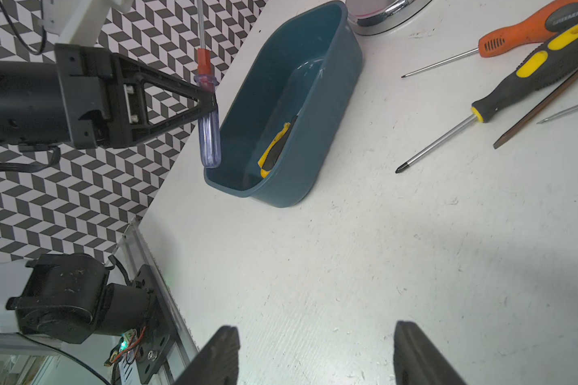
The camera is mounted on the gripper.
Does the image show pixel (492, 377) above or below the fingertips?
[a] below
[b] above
a
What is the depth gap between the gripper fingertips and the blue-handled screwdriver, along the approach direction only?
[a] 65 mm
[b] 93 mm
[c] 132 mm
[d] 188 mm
d
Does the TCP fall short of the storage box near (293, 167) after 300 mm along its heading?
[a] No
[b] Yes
a
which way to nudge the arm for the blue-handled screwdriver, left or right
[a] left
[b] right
a
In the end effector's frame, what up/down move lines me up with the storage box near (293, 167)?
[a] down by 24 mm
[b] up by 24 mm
a
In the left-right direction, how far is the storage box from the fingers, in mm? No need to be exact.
left by 5 mm
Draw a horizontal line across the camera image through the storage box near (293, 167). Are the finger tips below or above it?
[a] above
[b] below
b
